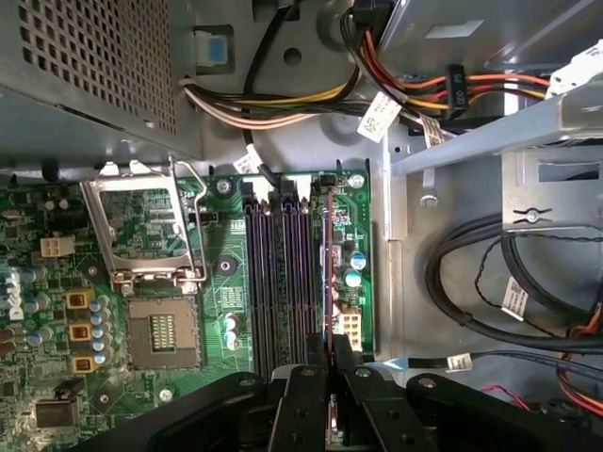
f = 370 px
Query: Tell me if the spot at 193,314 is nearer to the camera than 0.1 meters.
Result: No.
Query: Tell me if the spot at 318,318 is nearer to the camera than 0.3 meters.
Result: Yes.
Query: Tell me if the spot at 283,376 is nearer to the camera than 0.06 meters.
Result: No.
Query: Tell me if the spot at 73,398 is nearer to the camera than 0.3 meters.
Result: Yes.
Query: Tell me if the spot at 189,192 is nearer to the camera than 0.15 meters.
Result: No.
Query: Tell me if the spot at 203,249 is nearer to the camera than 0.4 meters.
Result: Yes.
